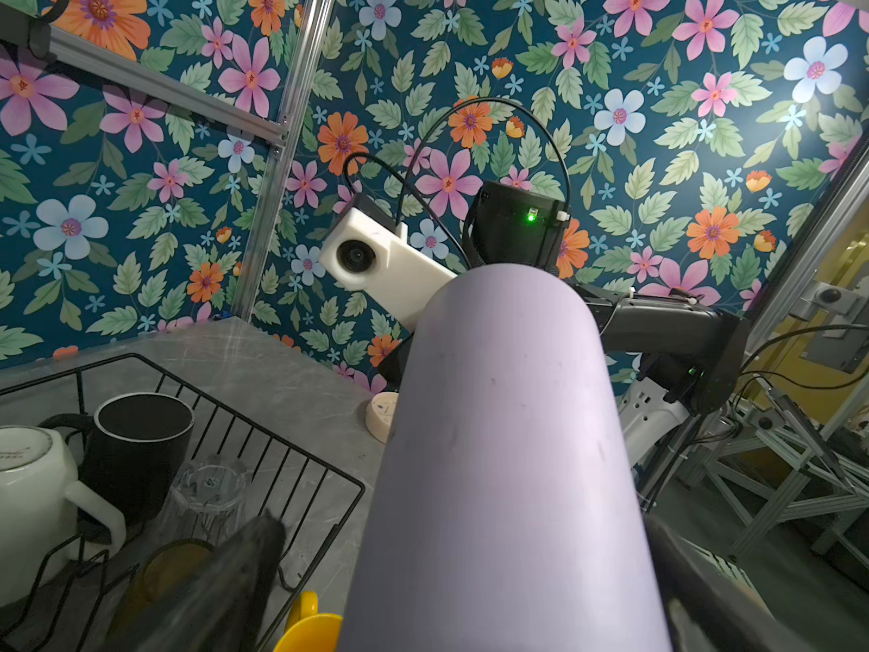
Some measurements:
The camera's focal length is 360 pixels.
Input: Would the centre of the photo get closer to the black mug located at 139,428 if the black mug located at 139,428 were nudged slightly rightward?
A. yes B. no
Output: A
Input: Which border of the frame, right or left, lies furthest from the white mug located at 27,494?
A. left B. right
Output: B
